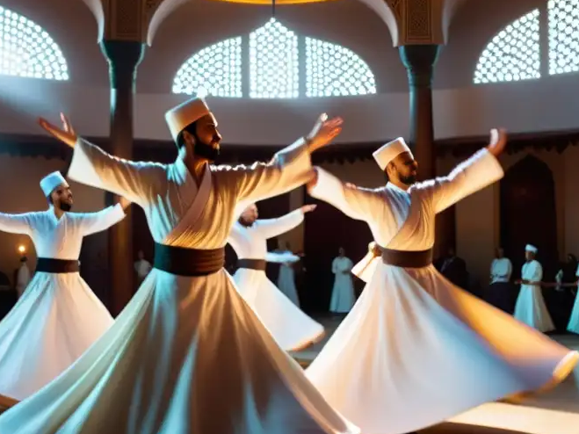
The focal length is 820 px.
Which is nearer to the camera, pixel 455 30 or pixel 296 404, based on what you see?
pixel 296 404

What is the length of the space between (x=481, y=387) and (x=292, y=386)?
1384mm

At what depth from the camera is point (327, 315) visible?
51.6ft

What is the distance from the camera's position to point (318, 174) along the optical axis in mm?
4458

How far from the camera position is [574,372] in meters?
7.85

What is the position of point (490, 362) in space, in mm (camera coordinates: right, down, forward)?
(1087, 787, 4460)

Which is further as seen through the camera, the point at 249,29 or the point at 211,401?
the point at 249,29

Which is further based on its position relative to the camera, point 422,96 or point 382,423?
point 422,96

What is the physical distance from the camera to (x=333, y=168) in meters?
16.8

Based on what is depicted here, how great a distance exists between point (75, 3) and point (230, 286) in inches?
523

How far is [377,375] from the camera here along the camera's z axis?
15.2 ft

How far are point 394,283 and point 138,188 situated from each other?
1.97 m

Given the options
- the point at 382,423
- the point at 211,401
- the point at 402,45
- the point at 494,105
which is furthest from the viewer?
the point at 494,105

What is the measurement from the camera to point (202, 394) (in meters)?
3.26

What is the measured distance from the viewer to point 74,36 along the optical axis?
50.9 ft

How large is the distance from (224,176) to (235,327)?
2.25 feet

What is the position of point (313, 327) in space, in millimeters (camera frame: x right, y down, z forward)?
(237, 1105, 8215)

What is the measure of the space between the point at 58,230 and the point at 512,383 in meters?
3.59

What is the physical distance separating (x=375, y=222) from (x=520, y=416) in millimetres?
1712

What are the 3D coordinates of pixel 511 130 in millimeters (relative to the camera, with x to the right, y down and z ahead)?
(4034, -1569, 15092)

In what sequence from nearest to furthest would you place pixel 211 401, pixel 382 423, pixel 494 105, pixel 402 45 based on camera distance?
pixel 211 401, pixel 382 423, pixel 402 45, pixel 494 105

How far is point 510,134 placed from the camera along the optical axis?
1476cm

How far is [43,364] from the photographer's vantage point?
554cm
